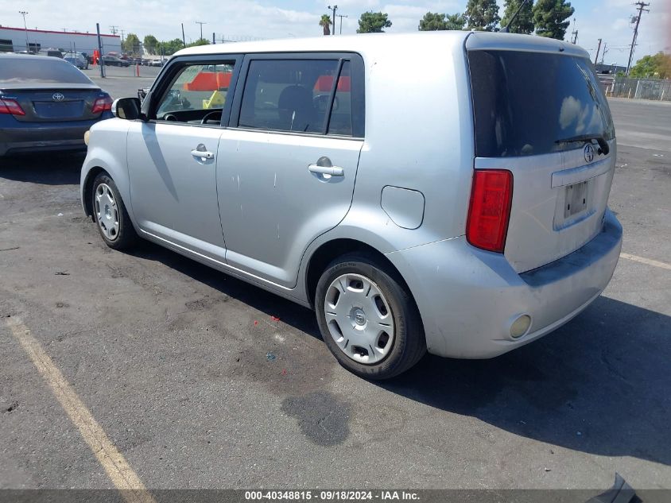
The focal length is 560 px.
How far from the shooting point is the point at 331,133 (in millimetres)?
3180

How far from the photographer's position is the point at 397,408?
3.02 meters

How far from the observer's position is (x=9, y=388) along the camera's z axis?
3.08m

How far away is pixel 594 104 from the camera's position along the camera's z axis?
3.25 meters

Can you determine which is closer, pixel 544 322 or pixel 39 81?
pixel 544 322

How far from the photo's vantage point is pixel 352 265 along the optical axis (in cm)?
309

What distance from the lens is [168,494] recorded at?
2399mm

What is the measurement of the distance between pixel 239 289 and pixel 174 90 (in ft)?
5.53

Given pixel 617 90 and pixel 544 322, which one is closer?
pixel 544 322

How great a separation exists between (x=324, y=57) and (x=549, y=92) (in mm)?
1268

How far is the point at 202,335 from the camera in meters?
3.74

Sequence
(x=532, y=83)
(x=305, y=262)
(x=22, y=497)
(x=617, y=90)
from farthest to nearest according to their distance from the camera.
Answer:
(x=617, y=90) → (x=305, y=262) → (x=532, y=83) → (x=22, y=497)

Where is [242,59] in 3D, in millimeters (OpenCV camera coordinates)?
(-633, -1298, 3807)

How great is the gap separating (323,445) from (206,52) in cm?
293

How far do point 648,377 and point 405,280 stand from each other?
1.74 meters

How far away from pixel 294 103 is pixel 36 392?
219 cm

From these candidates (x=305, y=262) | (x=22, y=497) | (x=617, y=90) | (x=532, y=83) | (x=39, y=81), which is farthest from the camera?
(x=617, y=90)

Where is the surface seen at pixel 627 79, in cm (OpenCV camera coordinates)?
(2549, -1498, 4901)

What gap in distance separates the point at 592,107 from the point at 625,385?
163 centimetres

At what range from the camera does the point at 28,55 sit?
865 centimetres

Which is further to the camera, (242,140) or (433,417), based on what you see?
(242,140)

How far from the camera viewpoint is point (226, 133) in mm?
3780

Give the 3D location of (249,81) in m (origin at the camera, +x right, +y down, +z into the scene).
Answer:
(-0.57, -1.13, 3.72)
